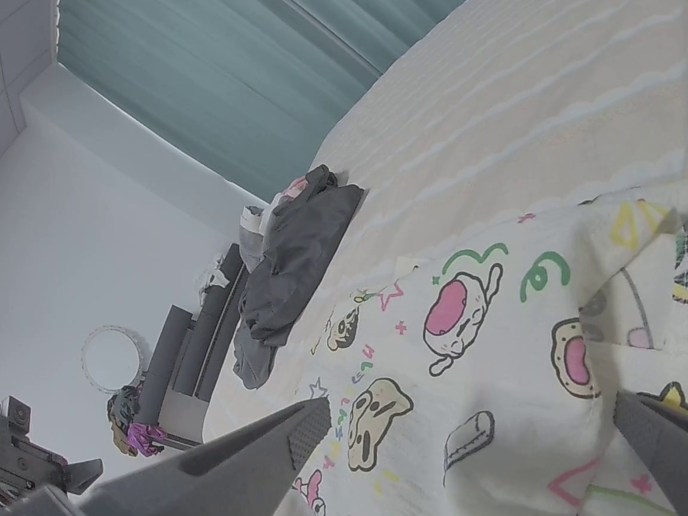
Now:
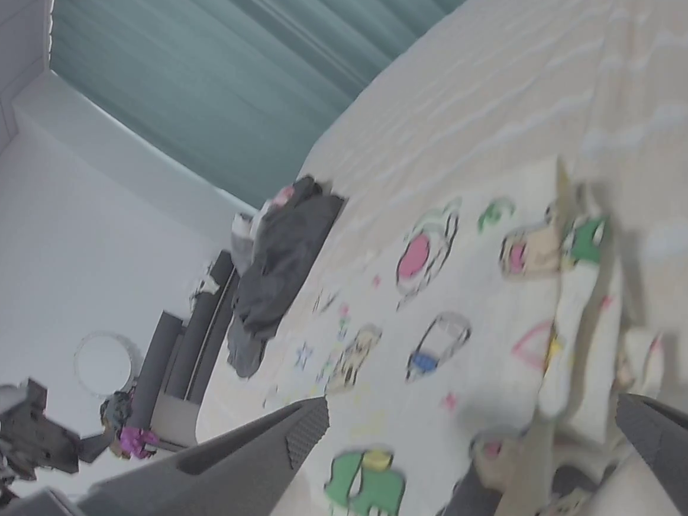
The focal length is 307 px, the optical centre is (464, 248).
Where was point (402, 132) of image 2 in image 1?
[429, 116]
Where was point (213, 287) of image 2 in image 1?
[223, 282]
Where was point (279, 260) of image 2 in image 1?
[291, 259]
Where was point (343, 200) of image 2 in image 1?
[362, 192]
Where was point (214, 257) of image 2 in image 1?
[224, 250]
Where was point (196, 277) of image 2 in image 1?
[206, 271]
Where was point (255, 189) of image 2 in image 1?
[266, 181]
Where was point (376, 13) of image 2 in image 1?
out of view
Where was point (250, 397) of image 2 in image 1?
[257, 409]
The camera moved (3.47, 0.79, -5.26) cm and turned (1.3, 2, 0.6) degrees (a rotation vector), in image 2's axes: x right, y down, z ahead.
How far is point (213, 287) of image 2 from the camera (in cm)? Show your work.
In image 1: (223, 282)
Lens distortion: too large to triangulate
Depth by eye ≈ 192.5 cm
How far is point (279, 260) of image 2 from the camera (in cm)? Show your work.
In image 1: (291, 259)
Lens distortion: too large to triangulate
Depth by eye ≈ 51.3 cm
